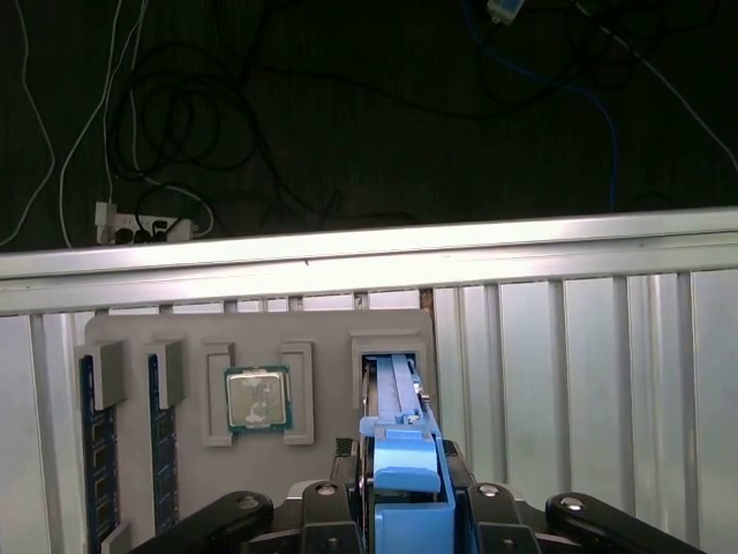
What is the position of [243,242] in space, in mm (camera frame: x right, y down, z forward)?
(-75, -24, 274)

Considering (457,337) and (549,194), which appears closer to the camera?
(457,337)

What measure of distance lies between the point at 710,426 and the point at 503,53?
1051mm

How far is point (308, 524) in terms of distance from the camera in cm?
9.2

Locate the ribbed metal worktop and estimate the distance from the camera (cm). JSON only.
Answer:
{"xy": [575, 382], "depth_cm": 28.1}

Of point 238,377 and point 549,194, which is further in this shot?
point 549,194

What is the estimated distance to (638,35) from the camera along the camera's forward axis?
1106mm

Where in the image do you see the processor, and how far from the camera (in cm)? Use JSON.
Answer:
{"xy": [257, 399], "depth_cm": 26.0}

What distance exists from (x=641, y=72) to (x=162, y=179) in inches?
47.38

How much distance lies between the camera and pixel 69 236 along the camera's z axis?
1.096 metres

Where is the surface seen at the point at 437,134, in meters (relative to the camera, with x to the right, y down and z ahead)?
(0.166, -0.361, 1.105)

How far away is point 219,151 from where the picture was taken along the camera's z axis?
3.589 feet

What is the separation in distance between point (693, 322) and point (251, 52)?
110.0 cm

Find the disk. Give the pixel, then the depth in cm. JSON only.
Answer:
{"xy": [398, 404], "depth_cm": 16.8}

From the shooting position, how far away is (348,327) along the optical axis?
10.60 inches

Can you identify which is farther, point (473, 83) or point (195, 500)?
point (473, 83)

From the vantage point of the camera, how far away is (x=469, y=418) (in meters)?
0.280

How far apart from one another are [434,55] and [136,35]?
2.350ft

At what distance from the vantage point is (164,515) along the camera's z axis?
0.254 m

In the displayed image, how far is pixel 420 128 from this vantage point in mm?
1103

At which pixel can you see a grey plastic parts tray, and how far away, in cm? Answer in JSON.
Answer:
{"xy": [329, 357], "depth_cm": 26.8}
